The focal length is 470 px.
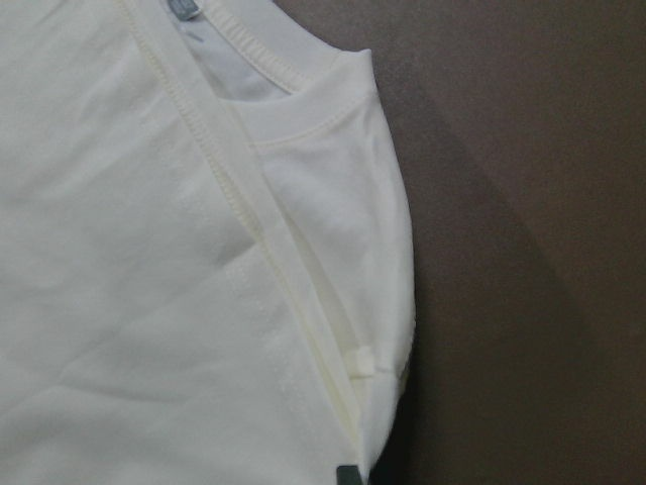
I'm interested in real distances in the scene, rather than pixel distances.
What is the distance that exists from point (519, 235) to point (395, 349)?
0.07m

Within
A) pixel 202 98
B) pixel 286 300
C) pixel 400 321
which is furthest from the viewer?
pixel 202 98

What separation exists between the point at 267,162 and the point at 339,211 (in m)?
0.04

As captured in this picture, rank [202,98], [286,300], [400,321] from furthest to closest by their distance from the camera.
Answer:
[202,98] → [286,300] → [400,321]

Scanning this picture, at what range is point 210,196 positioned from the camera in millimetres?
212

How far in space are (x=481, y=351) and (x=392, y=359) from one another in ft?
0.13

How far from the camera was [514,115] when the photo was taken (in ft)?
0.65

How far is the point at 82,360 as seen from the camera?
211 millimetres

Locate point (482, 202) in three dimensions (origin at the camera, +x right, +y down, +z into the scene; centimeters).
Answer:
(6.6, -1.6, 19.4)

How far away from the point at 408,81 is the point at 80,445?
0.21m

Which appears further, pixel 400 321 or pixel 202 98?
pixel 202 98

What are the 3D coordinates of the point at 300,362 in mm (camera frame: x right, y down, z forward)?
(-10, 50, 193)

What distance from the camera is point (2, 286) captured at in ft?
0.73

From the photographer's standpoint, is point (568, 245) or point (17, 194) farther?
point (17, 194)

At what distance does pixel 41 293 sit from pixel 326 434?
148 mm

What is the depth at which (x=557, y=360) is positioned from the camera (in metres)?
0.18

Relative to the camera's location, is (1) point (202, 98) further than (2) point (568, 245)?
Yes

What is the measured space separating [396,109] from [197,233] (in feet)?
0.34

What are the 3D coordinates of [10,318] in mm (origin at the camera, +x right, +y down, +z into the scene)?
(-148, 37, 219)

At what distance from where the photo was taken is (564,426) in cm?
17.7

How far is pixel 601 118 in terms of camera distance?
191 mm

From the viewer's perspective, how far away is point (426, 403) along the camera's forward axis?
7.31 inches

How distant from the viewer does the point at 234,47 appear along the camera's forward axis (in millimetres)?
223
